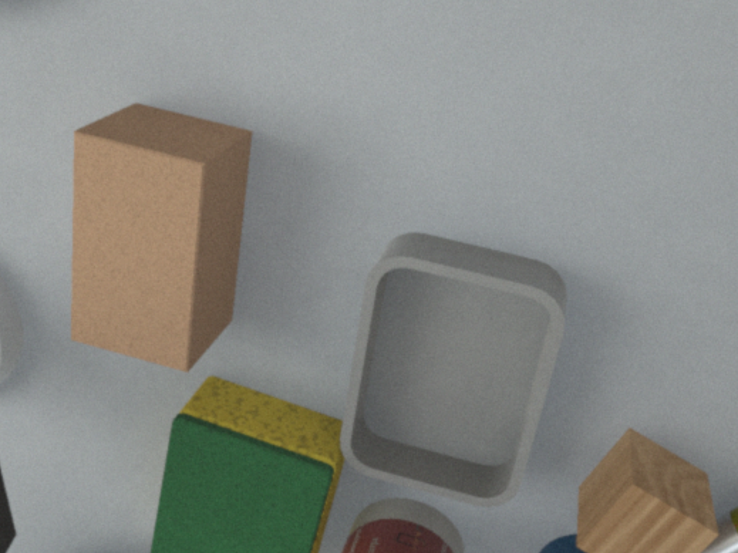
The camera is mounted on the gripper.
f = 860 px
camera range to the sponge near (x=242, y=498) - 37.9 centimeters
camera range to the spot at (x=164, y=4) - 33.6 centimeters
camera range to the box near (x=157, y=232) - 32.3 centimeters
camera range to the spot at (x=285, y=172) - 35.3 centimeters
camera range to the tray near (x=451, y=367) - 36.8 centimeters
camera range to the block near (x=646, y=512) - 33.1 centimeters
